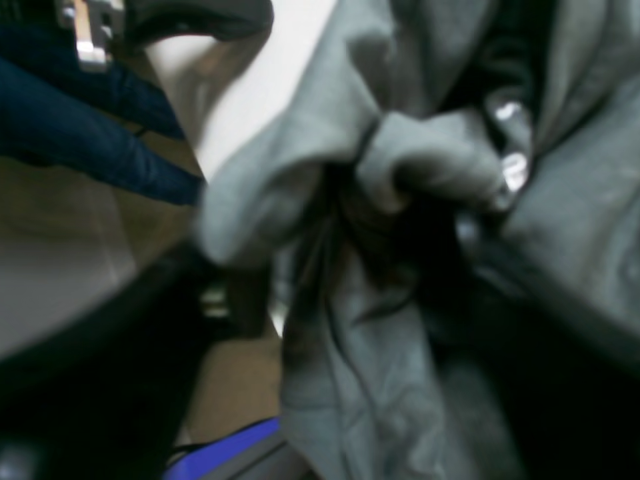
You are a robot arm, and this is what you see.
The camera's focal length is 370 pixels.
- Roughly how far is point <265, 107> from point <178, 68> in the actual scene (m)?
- My estimate is 0.097 m.
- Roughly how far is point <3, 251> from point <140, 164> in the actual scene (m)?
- My estimate is 0.863 m.
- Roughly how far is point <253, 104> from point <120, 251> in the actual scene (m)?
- My estimate is 1.612 m.
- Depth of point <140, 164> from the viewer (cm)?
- Point <140, 164> sits about 89.2 cm away.
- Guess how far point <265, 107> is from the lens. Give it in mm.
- Its depth is about 236 mm.
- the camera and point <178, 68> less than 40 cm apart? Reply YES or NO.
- YES
